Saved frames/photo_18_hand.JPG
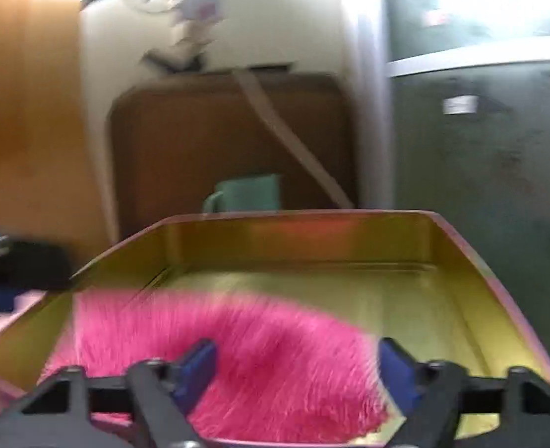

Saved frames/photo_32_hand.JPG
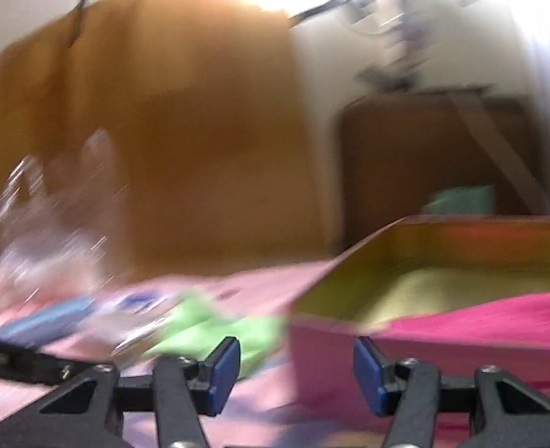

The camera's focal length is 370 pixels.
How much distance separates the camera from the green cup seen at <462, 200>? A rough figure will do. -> about 19 inches
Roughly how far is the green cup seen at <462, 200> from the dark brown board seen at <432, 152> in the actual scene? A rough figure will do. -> about 3 inches
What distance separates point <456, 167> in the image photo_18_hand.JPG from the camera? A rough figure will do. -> about 16 inches
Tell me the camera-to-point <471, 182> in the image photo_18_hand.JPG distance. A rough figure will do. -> about 15 inches
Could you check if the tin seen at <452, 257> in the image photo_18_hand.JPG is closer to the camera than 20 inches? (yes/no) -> yes
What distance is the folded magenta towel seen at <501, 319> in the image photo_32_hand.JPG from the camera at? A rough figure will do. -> about 10 inches
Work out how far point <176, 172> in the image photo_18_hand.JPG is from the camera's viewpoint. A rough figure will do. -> about 20 inches
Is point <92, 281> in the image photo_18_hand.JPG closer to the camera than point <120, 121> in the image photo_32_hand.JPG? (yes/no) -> yes
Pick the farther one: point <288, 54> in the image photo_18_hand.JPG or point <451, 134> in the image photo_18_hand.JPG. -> point <288, 54> in the image photo_18_hand.JPG
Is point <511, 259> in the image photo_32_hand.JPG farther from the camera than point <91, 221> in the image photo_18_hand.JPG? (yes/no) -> no
